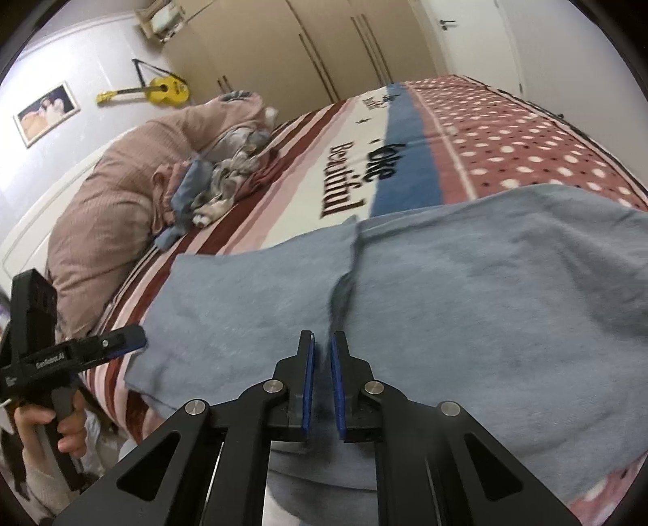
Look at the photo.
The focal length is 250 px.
As for the spot at (x=163, y=117) and the spot at (x=487, y=231), the farther away is the spot at (x=163, y=117).
Looking through the camera, the spot at (x=288, y=95) is about 1652 mm away.
The depth at the spot at (x=343, y=156) is 417 mm.
In the comparison between the spot at (x=439, y=132) and the spot at (x=142, y=233), the closer to the camera is the spot at (x=439, y=132).
